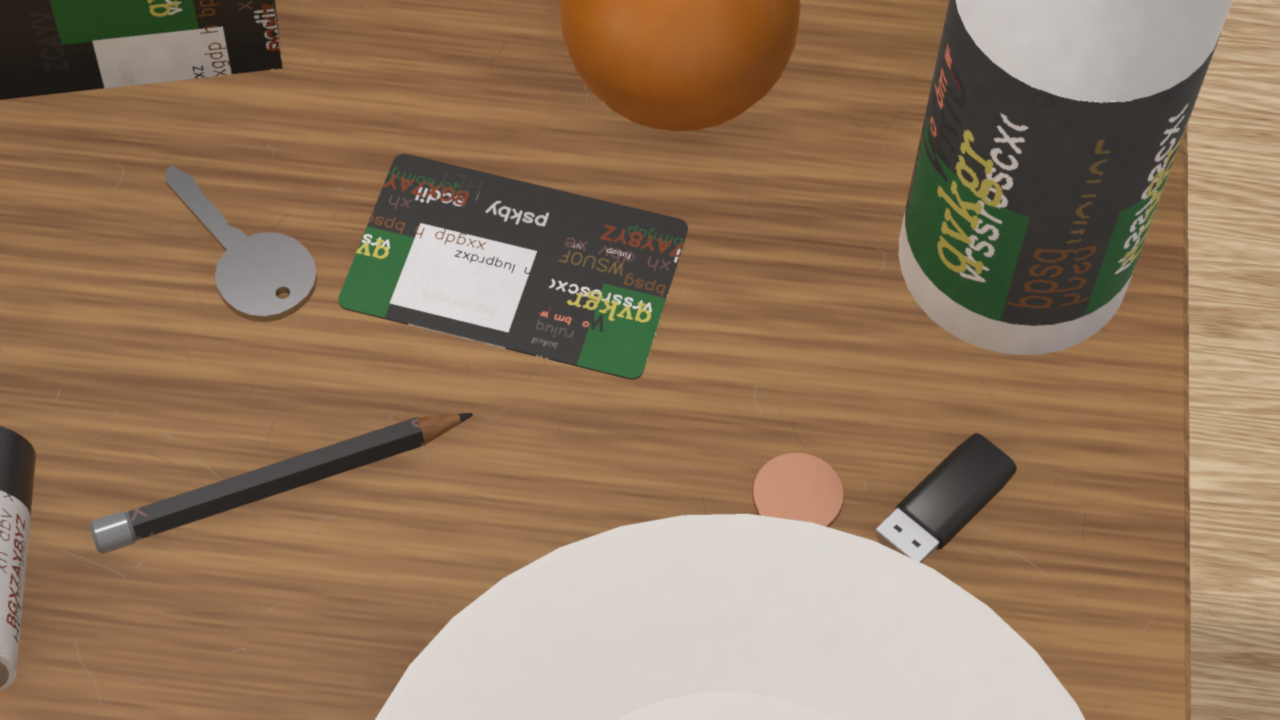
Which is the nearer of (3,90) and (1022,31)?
(1022,31)

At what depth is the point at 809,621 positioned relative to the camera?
60.1 cm

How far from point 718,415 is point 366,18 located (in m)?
0.17

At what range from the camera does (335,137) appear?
690 millimetres

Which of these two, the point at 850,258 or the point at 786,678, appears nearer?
the point at 786,678

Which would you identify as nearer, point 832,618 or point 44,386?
point 832,618

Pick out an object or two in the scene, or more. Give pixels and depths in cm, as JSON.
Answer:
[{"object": "coin", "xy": [798, 489], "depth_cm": 63.2}, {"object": "plug", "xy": [947, 499], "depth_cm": 62.5}]

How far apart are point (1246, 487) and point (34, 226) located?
105.8 cm

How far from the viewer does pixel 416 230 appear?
67.3 cm

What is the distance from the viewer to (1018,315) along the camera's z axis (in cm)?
64.2

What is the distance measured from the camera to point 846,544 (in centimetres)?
60.2

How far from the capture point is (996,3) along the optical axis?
0.55m

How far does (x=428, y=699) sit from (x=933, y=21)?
0.874 ft

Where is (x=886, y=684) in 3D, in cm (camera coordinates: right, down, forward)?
(6.1, 8.0, 59.6)

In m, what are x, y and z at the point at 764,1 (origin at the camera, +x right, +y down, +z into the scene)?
(0.033, -0.096, 0.650)

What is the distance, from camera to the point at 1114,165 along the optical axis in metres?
0.59

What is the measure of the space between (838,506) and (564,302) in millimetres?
95

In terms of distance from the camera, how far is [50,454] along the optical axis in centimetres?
63.4
